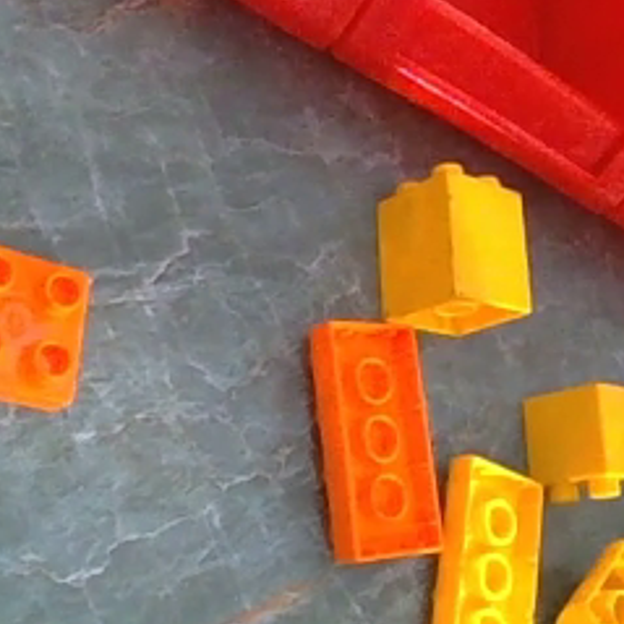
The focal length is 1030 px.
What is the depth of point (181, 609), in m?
0.243
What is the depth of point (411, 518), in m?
0.284
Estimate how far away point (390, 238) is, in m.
0.311
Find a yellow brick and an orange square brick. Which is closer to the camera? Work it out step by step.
Yellow brick: at (450, 228), depth: about 29.1 cm
Orange square brick: at (9, 317), depth: about 22.2 cm
Compare the depths: 22.2 < 29.1
Closer to the camera: orange square brick
